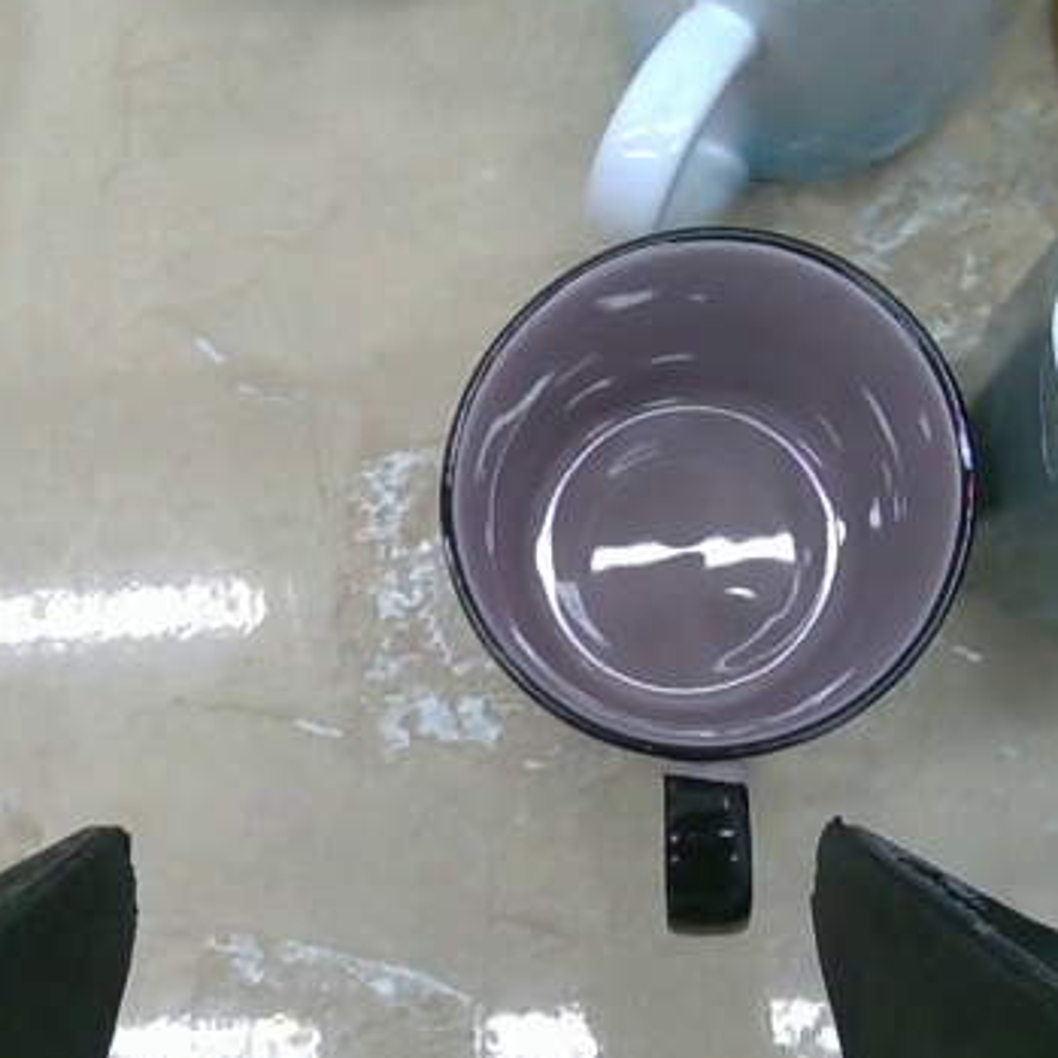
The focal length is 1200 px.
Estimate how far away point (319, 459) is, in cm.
29.6
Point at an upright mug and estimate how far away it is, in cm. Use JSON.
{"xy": [713, 495], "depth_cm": 27.6}
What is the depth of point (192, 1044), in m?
0.301
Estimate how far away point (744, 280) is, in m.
0.207
